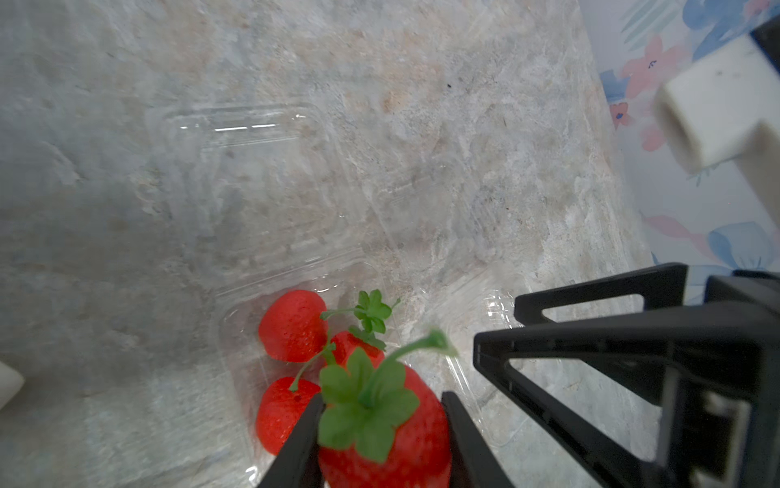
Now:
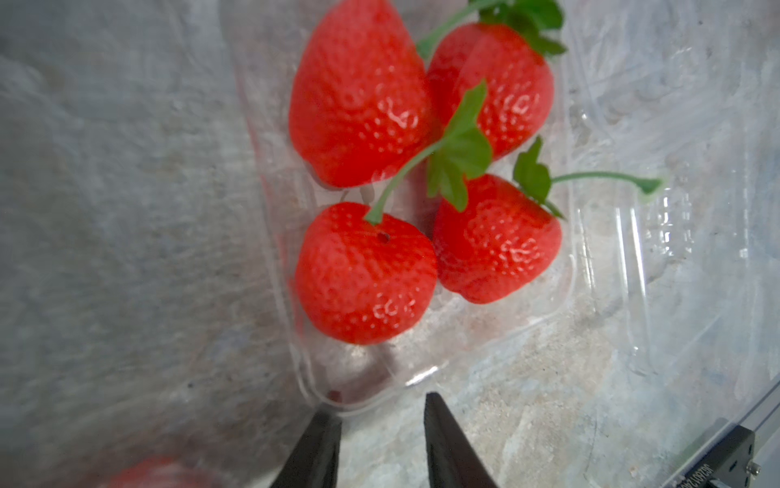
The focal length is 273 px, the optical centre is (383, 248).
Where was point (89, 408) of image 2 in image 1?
out of view
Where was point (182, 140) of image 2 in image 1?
[197, 352]
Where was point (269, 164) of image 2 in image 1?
[240, 354]
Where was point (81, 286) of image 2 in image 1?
[142, 437]
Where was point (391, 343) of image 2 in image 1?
hidden
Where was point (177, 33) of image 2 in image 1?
[199, 304]
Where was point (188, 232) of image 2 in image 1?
[197, 399]
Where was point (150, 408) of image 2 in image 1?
out of view
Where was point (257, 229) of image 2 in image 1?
[233, 390]
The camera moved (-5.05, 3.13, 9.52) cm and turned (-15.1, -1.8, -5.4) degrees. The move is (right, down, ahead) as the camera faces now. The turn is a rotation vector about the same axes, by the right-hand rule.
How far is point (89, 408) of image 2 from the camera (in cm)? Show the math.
Match in image 1: out of view, so can't triangulate
Depth ≈ 7.5 cm
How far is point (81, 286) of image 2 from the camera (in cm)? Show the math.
Match in image 1: (142, 437)
Lens distortion: small, but non-square pixels can throw off triangulation
Depth ≈ 7.2 cm
